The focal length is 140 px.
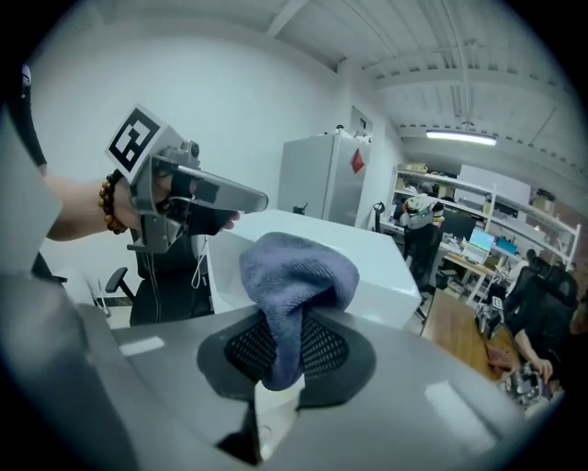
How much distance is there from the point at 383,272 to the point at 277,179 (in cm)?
125.2

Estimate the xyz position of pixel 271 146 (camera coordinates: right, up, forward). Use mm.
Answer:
(-194, 786, 1121)

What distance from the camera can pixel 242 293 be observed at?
1.063 ft

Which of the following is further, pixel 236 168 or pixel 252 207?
pixel 236 168

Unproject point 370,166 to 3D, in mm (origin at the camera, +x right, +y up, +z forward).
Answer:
(1044, 903, 1618)

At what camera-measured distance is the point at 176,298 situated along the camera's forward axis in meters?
0.668

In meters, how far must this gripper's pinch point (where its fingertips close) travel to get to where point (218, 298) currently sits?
0.404

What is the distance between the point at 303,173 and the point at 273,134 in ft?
1.728

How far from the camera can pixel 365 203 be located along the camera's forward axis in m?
1.810

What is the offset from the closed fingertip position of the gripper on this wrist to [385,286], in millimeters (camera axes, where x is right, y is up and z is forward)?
(130, -17, 52)

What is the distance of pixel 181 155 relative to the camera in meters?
0.121

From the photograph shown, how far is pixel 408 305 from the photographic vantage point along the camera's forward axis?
0.142m

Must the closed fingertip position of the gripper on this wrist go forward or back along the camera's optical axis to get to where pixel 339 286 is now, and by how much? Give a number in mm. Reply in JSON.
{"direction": "back", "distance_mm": 19}

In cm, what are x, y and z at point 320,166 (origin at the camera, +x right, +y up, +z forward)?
(17.9, 44.9, 85.3)

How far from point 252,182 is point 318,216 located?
0.663 m

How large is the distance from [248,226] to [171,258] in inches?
38.34

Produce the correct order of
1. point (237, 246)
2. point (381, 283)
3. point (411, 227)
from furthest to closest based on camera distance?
point (411, 227), point (237, 246), point (381, 283)

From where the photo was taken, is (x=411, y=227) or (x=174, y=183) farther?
(x=411, y=227)

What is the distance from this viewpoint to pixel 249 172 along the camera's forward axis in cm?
110.6

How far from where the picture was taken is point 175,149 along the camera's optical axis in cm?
11.0

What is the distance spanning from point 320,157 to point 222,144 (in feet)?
2.495

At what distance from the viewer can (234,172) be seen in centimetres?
104.2

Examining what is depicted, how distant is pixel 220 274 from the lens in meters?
0.354

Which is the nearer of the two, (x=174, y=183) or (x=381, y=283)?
(x=174, y=183)

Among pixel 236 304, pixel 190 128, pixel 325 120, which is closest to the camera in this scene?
pixel 236 304

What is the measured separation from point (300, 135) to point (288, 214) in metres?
1.162

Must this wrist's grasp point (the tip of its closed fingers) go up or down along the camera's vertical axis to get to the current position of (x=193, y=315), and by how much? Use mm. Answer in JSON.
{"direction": "down", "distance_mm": 377}
